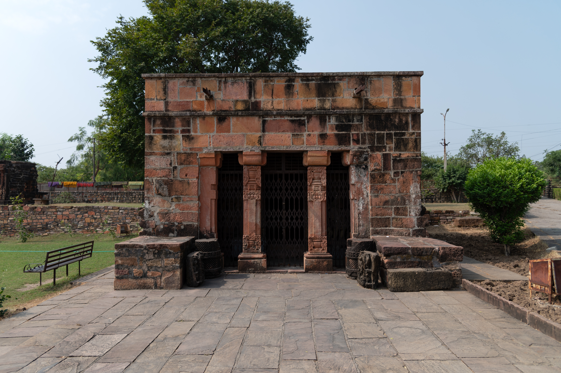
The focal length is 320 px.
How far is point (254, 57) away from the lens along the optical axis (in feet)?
56.3

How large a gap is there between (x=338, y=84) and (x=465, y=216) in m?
10.5

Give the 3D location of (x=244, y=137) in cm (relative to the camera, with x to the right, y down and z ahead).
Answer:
(-74, -101, 658)

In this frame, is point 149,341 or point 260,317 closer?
point 149,341

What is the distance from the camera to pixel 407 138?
6.47 m

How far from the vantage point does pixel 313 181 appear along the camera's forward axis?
21.7ft

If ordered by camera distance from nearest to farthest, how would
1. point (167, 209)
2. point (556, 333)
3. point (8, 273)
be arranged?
1. point (556, 333)
2. point (167, 209)
3. point (8, 273)

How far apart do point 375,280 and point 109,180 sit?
4208 cm

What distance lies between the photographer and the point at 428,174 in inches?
1143

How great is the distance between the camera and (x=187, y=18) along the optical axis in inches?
590

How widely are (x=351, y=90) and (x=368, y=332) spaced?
467 cm

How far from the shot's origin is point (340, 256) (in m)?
7.23

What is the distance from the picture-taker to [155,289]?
5371 mm

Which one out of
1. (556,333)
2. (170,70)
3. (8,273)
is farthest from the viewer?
(170,70)

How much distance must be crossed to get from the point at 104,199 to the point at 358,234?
25909 millimetres

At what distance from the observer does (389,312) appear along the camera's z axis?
4211 millimetres

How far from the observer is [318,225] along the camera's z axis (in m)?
6.55

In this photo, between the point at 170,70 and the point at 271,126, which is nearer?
the point at 271,126

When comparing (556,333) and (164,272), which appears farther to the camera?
(164,272)

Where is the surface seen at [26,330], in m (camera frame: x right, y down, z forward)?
(-2.94, 1.67, 3.72)

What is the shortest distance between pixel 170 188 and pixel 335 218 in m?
3.68

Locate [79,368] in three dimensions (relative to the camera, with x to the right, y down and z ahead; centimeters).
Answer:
(-181, 163, 289)

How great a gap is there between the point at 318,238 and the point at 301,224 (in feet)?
2.60
